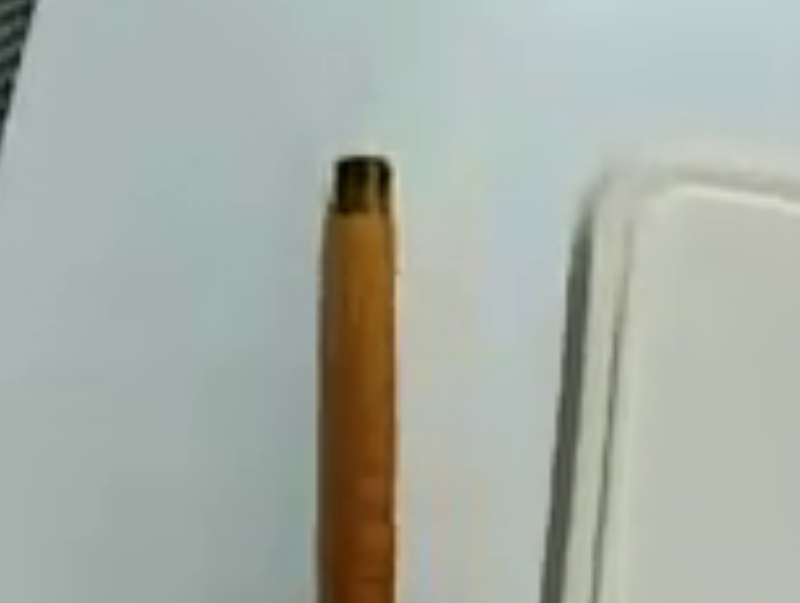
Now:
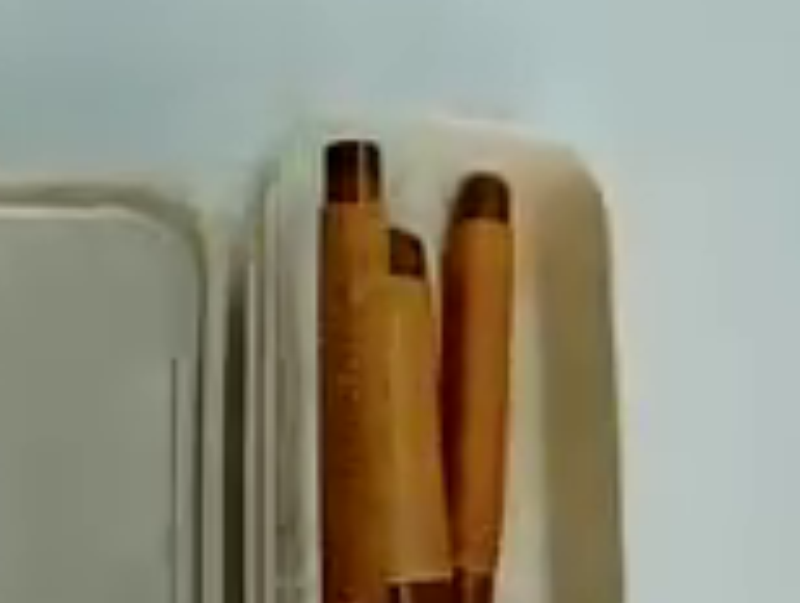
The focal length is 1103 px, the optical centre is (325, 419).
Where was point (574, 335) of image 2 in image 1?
out of view
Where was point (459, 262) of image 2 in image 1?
out of view
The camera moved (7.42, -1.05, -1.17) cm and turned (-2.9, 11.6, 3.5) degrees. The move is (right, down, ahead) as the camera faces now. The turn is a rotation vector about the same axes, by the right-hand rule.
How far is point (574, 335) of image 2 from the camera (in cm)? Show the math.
In image 1: out of view, so can't triangulate
Estimated depth ≈ 16.2 cm
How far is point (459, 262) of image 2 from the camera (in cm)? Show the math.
In image 1: out of view, so can't triangulate
Estimated depth ≈ 16.8 cm
